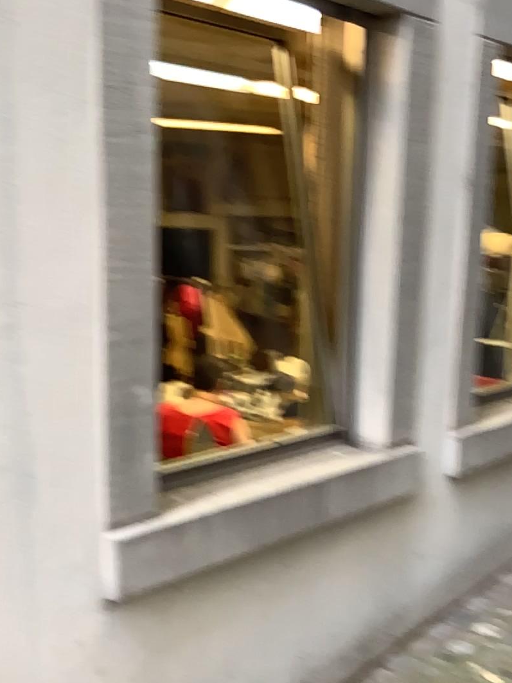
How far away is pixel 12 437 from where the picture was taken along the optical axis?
1.86 m

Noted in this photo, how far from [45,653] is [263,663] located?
2.26 ft

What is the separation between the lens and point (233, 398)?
4.47 meters

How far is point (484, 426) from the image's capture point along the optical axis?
3.17 m

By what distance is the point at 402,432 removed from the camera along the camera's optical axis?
2.89m

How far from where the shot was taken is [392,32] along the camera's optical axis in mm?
2842

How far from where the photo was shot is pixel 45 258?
1.89m

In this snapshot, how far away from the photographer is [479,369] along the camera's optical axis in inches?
124

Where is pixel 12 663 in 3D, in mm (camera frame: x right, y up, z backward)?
(-450, -594, -1881)

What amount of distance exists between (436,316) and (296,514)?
755mm

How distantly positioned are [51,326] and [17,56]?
0.46 m

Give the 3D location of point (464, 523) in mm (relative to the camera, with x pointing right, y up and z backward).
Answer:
(651, -566, -3144)

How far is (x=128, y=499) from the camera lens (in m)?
2.07

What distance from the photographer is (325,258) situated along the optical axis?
3.12 meters

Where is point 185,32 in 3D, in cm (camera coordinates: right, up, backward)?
(-17, 76, -264)
